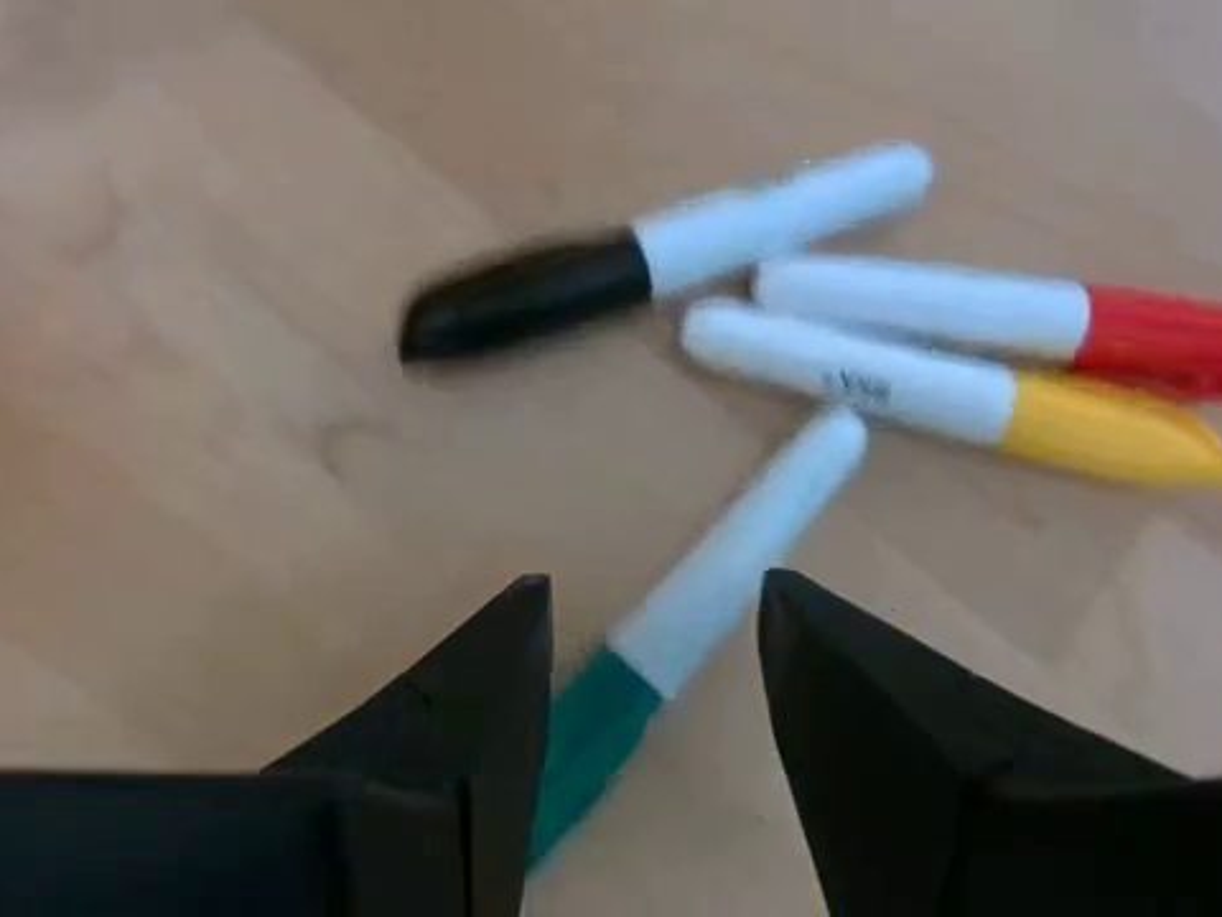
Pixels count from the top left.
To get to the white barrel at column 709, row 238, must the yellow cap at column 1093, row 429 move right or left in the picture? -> left
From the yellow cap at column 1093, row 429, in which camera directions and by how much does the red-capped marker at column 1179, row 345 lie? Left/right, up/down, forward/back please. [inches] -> right 0.6 / up 0.5 / forward 0.1
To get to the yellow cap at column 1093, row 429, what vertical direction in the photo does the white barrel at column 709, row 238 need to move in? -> down
